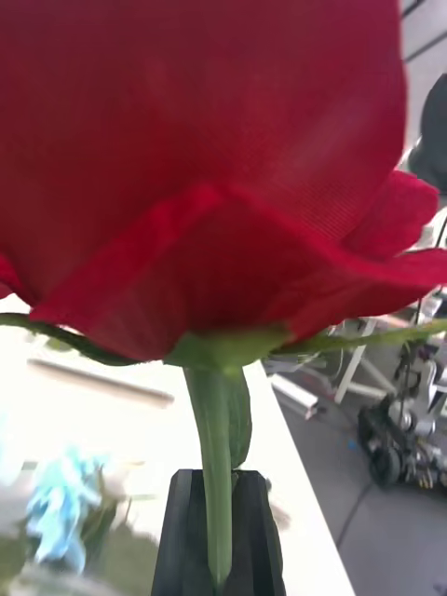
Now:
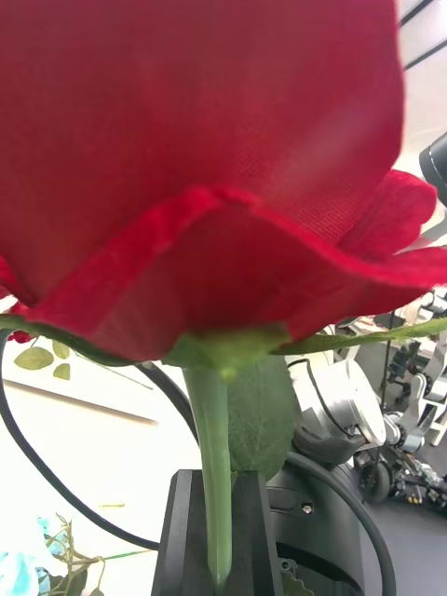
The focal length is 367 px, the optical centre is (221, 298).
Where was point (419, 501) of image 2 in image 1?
[430, 485]
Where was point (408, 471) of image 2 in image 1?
[419, 456]
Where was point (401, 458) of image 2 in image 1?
[412, 443]
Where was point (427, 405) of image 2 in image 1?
[438, 392]
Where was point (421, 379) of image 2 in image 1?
[431, 365]
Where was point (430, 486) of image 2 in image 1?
[441, 471]
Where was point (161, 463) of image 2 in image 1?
[176, 430]
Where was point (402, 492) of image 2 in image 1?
[413, 476]
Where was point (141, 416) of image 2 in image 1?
[157, 392]
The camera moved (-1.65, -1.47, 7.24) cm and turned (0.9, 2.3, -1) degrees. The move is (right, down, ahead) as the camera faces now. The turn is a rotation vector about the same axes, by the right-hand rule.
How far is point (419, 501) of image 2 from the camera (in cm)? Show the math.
In image 1: (430, 485)
Lens distortion: small
Corrected for the turn = (430, 485) rotated by (-0.9, -2.3, 1) degrees = (409, 492)
Parallax in x = 409 − 419 = -10 px
Pixels from centre = 409 − 221 = 188 px
Depth = (focal length × move right − pixels from centre × move ahead) / parallax = (367 × (-1.65) − 188 × 7.24) / (-10) = (-605.55 − 1361.12) / (-10) = -1966.67 / (-10) = 196.7 cm
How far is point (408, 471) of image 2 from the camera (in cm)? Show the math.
In image 1: (419, 456)
Lens distortion: small
Corrected for the turn = (419, 456) rotated by (-0.9, -2.3, 1) degrees = (399, 463)
Parallax in x = 399 − 408 = -9 px, too small to triangulate
Depth ≈ 199.9 cm
